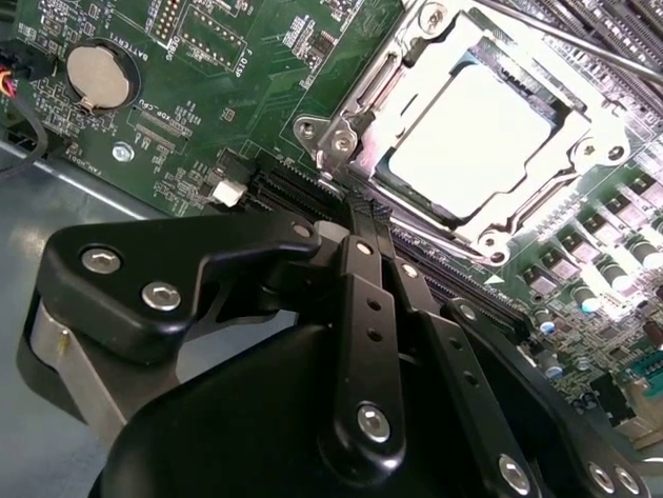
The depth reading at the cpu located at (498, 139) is 5 in.
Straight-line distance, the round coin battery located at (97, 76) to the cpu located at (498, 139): 5 in.
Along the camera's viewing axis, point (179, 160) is 6 in out.
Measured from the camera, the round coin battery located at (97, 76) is 5 in away.
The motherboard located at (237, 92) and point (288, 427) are 4 in apart.
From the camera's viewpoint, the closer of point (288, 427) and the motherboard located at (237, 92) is point (288, 427).
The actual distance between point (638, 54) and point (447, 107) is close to 2 in.
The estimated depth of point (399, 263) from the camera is 5 in.
